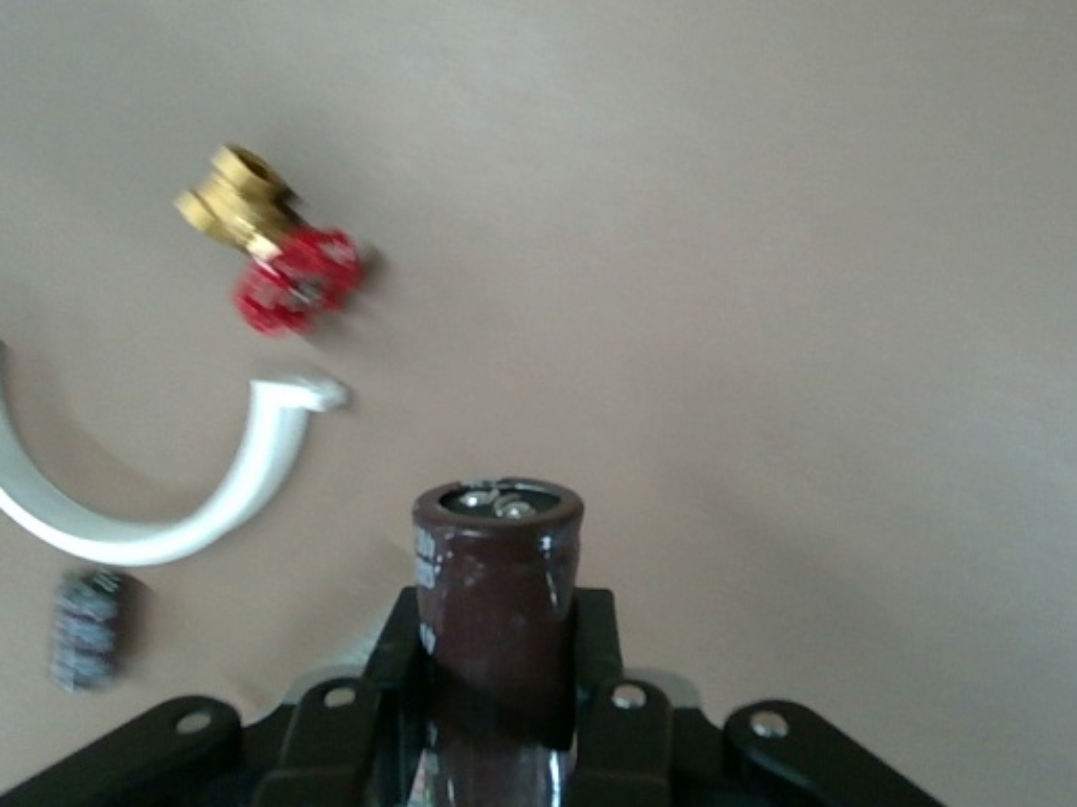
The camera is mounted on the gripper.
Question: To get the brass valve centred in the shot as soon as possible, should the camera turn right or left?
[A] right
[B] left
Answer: B

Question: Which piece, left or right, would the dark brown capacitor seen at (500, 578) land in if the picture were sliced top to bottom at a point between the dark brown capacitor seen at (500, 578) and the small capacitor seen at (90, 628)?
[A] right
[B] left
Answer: A

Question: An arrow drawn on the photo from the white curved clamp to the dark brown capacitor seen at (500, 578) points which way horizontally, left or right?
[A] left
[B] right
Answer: B

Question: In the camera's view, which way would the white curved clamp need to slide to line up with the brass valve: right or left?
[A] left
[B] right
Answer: B

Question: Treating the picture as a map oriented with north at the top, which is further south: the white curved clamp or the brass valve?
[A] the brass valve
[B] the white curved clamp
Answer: B

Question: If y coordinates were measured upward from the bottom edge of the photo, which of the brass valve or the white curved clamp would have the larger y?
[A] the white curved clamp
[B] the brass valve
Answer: B

